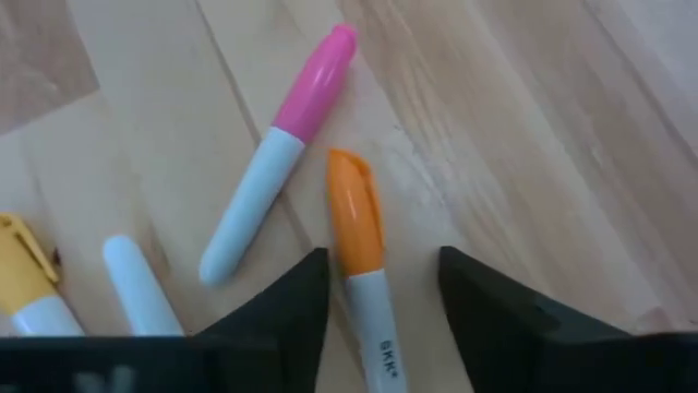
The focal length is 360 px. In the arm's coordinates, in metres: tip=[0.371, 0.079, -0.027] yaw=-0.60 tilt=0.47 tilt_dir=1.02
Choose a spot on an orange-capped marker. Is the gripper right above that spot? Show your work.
Orange-capped marker: pixel (360, 246)
Going straight down, the gripper lands at: (384, 258)
Error right in the image ≈ -0.006 m
Error up in the image ≈ 0.004 m
Image right, in the arm's axes = (cos(yaw), sin(yaw)) = (cos(-0.60), sin(-0.60)) = (0.825, -0.565)
Image up, in the arm's axes = (-sin(yaw), cos(yaw)) = (0.565, 0.825)
Move = error right * image right + error up * image up = -0.006 * (0.825, -0.565) + 0.004 * (0.565, 0.825) = (-0.003, 0.007) m
Target = tip + move = (0.371, 0.079) + (-0.003, 0.007) = (0.368, 0.086) m
Length of the move = sqrt((-0.003)^2 + 0.007^2) = 0.008 m
Lined up (within 0.02 m)? 0.008 < 0.02, so yes
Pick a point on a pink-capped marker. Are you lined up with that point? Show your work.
Pink-capped marker: pixel (277, 153)
Going straight down, the gripper lands at: (384, 258)
Error right in the image ≈ -0.029 m
Error up in the image ≈ 0.028 m
Image right, in the arm's axes = (cos(yaw), sin(yaw)) = (cos(-0.60), sin(-0.60)) = (0.825, -0.565)
Image up, in the arm's axes = (-sin(yaw), cos(yaw)) = (0.565, 0.825)
Move = error right * image right + error up * image up = -0.029 * (0.825, -0.565) + 0.028 * (0.565, 0.825) = (-0.008, 0.039) m
Target = tip + move = (0.371, 0.079) + (-0.008, 0.039) = (0.363, 0.118) m
Length of the move = sqrt((-0.008)^2 + 0.039^2) = 0.040 m
Lined up (within 0.02 m)? 0.040 >= 0.02, so no
